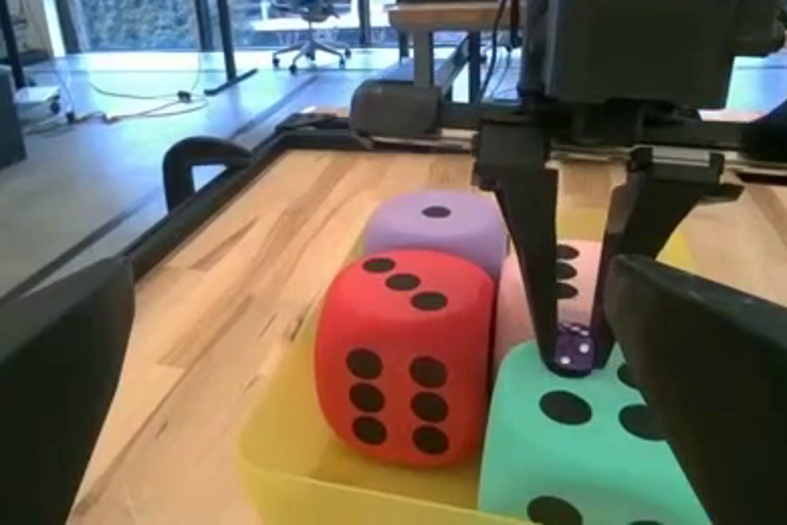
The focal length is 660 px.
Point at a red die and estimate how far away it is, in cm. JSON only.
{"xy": [404, 326], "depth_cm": 28.7}
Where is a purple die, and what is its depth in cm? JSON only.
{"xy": [448, 223], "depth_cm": 37.7}
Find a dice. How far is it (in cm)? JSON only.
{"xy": [580, 461], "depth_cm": 20.5}
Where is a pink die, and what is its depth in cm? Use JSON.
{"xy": [580, 253], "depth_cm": 32.9}
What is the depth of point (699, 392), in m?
0.09
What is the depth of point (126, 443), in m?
0.34
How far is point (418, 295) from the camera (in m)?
0.30
